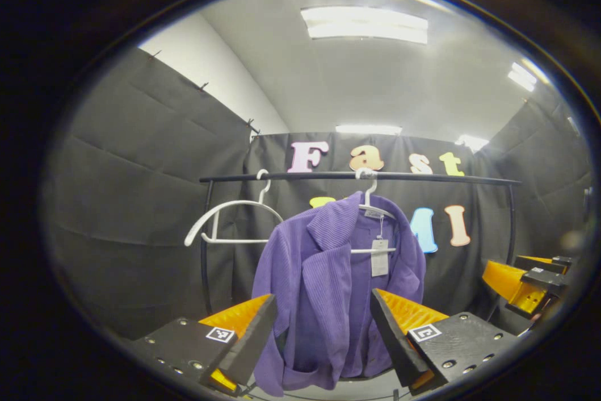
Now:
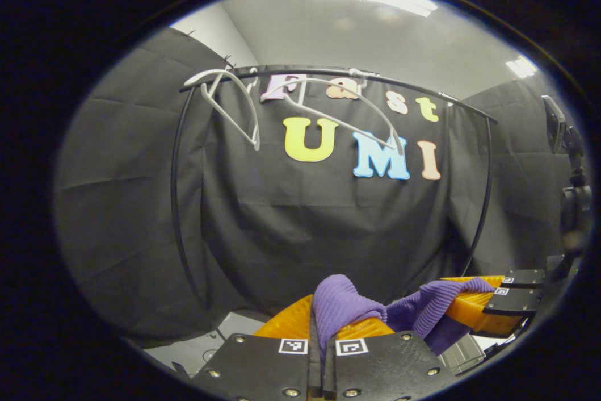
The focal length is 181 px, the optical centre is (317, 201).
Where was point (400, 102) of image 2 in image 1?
[424, 165]
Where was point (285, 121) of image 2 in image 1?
[311, 201]
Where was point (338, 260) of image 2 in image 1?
hidden
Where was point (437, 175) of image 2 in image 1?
[467, 240]
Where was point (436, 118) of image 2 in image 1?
[462, 175]
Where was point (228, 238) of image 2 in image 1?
hidden
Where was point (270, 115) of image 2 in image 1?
[297, 193]
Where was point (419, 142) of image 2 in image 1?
[447, 208]
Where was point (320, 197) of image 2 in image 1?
hidden
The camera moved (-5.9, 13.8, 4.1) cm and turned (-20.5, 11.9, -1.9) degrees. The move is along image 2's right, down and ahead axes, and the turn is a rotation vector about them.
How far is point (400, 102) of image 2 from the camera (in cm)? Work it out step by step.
Match in image 1: (424, 165)
Lens distortion: too large to triangulate
Estimated depth ≈ 91.3 cm
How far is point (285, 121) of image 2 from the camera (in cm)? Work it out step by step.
Match in image 1: (311, 201)
Lens distortion: too large to triangulate
Estimated depth ≈ 97.5 cm
